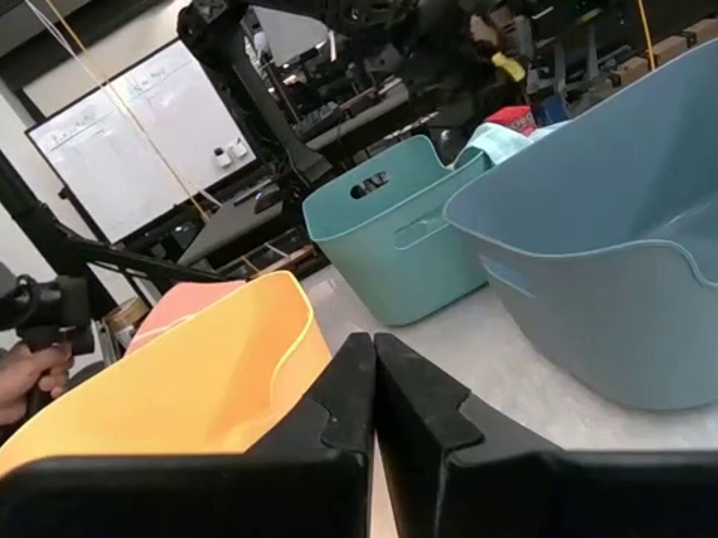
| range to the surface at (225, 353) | 44 centimetres |
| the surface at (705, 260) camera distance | 35 centimetres |
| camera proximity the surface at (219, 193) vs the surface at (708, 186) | The surface at (708, 186) |
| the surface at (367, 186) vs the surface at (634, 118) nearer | The surface at (634, 118) |
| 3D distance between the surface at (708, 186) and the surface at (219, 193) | 296 centimetres |
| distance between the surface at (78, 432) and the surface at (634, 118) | 53 centimetres |
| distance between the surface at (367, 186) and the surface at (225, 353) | 33 centimetres |
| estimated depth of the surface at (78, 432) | 41 centimetres |
